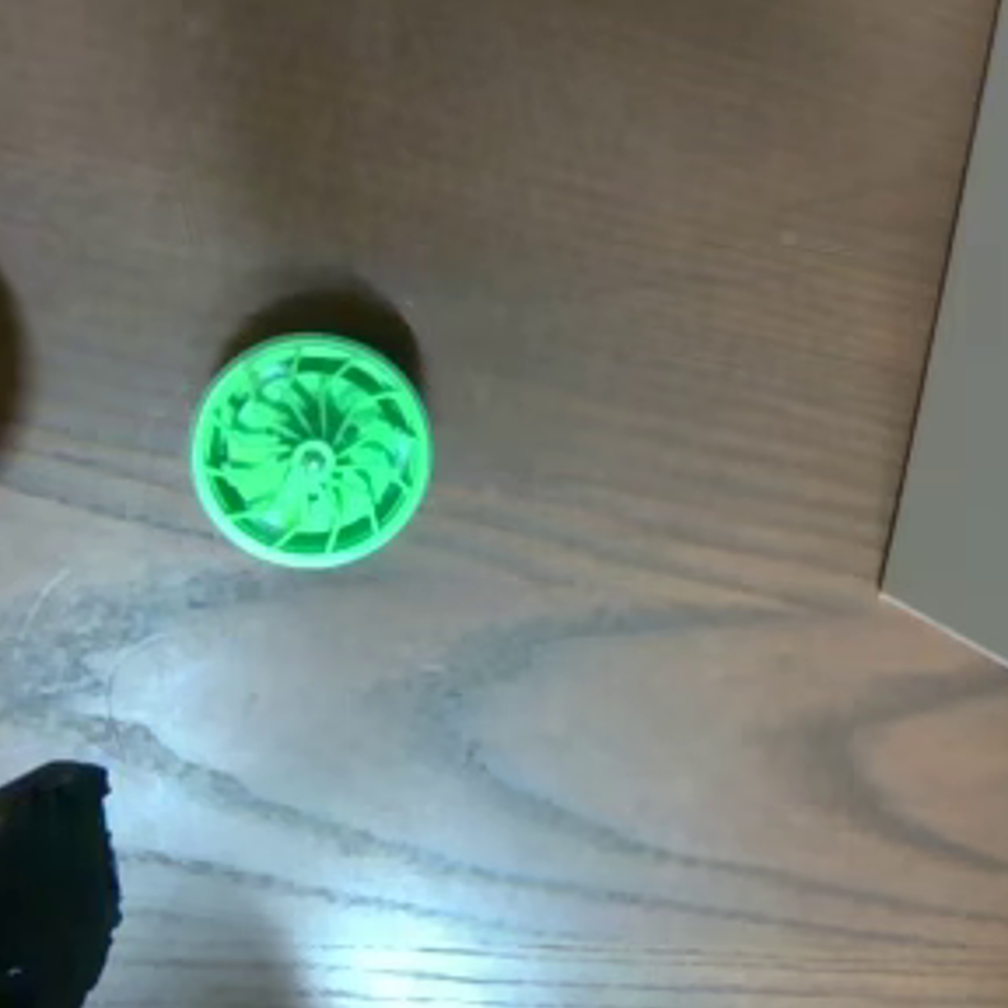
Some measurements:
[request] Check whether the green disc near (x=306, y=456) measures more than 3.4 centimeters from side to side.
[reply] yes
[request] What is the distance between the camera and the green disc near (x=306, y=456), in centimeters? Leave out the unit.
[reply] 24.7
